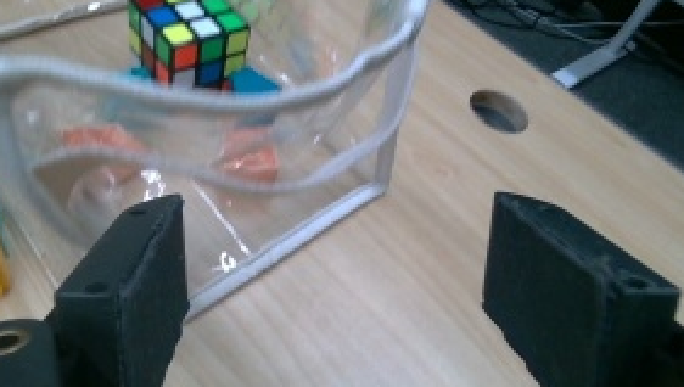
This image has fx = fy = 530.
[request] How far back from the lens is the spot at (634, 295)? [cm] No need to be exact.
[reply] About 7 cm.
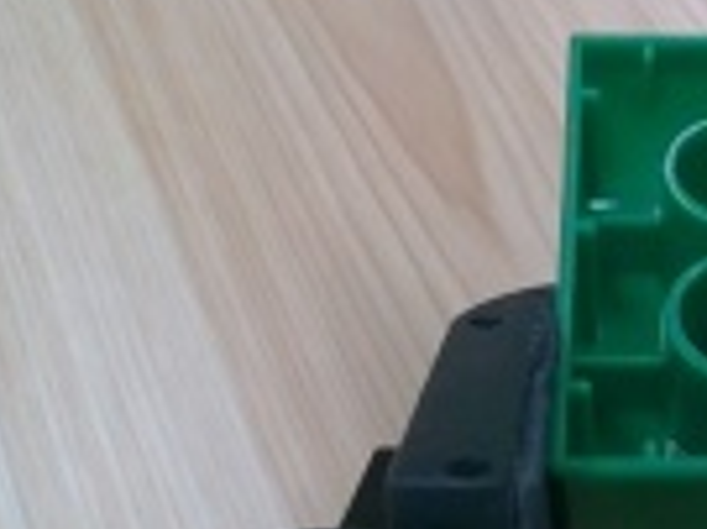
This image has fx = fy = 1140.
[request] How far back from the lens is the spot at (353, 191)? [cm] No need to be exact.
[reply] About 17 cm.
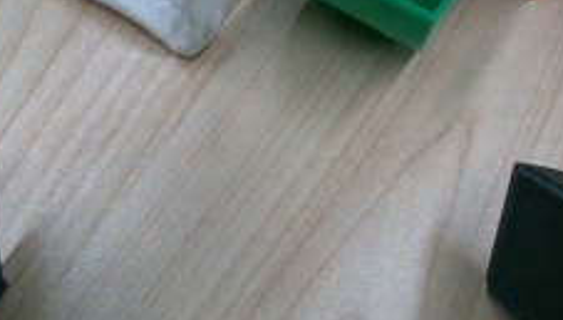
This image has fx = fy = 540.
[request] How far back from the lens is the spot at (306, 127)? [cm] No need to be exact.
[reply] About 11 cm.
